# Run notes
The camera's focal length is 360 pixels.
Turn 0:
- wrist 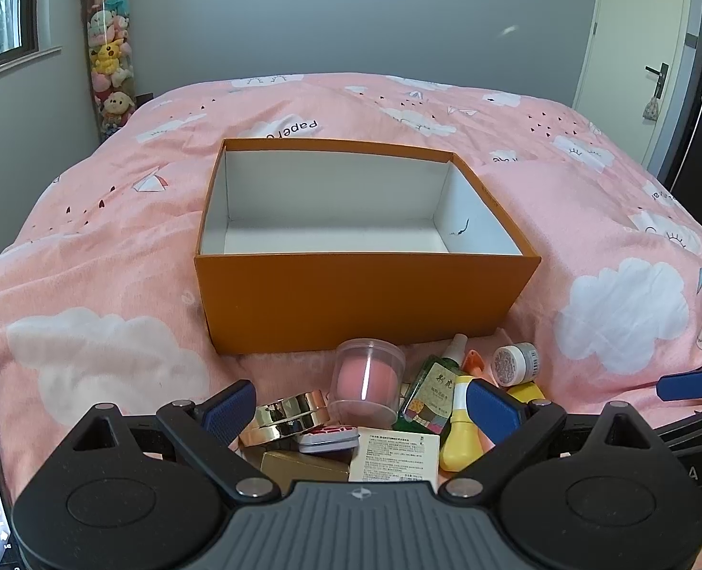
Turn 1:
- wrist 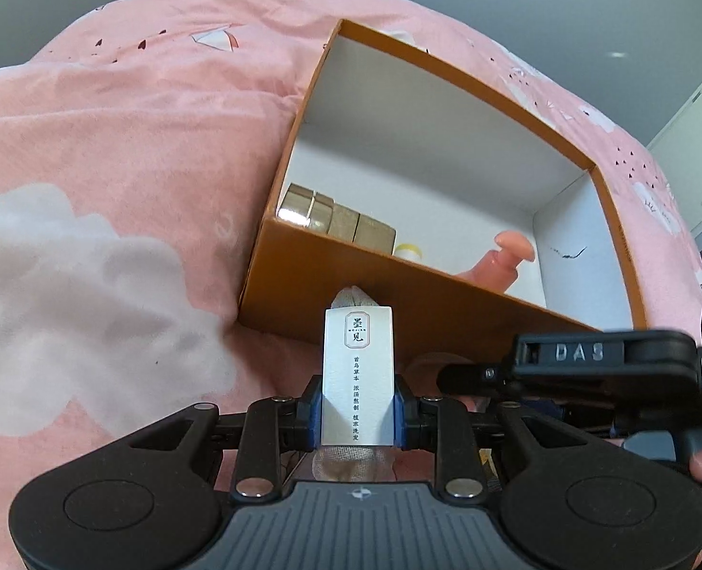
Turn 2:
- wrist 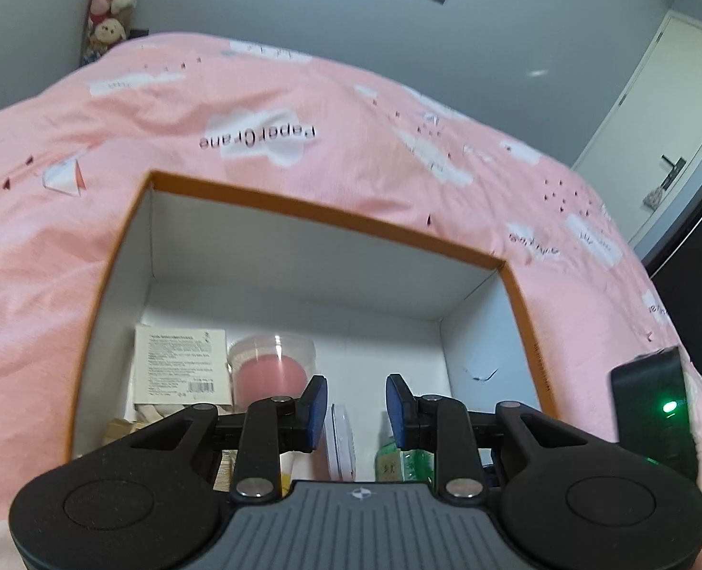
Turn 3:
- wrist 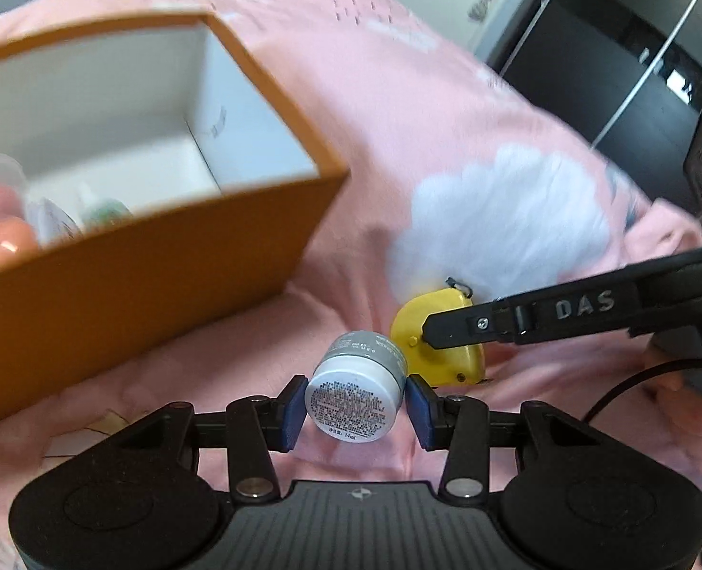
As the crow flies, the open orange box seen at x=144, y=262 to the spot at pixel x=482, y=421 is 0.14 metres.
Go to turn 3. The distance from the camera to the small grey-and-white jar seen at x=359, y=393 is 0.13 metres.
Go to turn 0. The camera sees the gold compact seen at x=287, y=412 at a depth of 0.25 metres.
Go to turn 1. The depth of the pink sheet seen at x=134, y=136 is 0.15 metres.
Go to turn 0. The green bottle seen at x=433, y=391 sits 0.29 metres from the camera.
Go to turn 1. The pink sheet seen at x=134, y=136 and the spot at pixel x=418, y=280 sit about 0.16 metres from each other.
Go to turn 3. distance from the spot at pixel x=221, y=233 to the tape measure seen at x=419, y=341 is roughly 0.12 metres
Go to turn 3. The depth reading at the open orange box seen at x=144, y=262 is 0.13 metres.
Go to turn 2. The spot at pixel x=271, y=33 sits 1.47 metres from the camera.
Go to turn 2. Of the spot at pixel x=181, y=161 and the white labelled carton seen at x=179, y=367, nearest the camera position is the white labelled carton seen at x=179, y=367.
